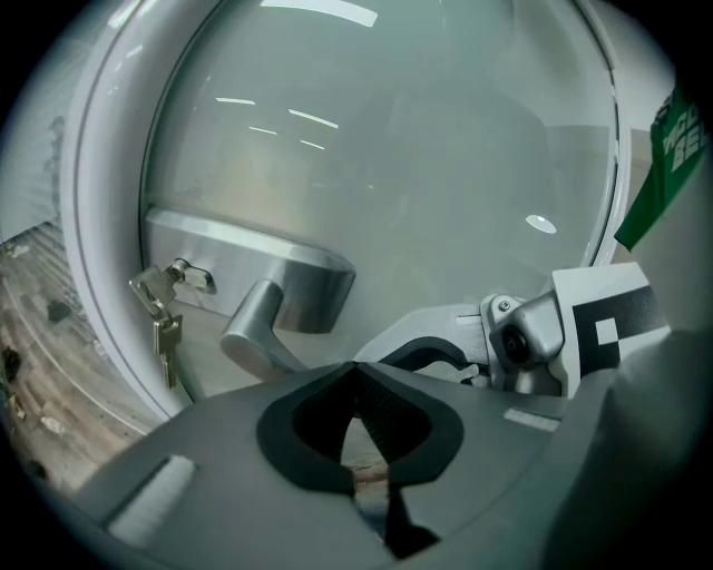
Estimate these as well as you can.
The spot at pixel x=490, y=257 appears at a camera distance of 151 mm.
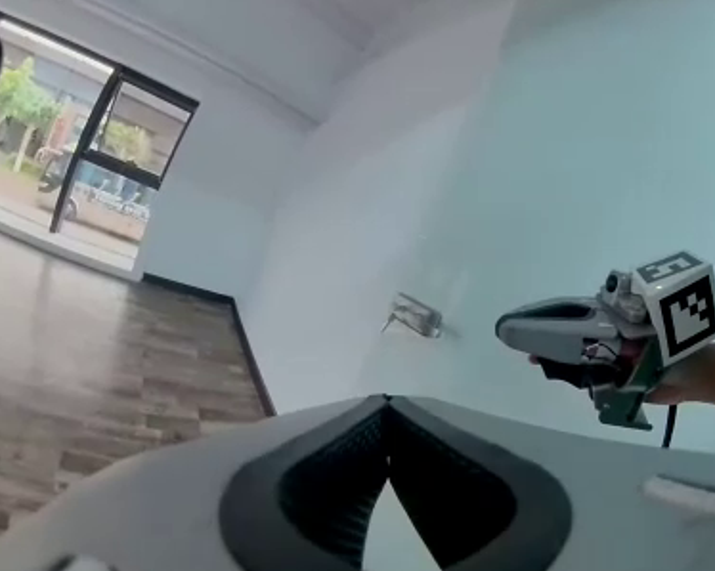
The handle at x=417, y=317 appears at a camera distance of 731 mm.
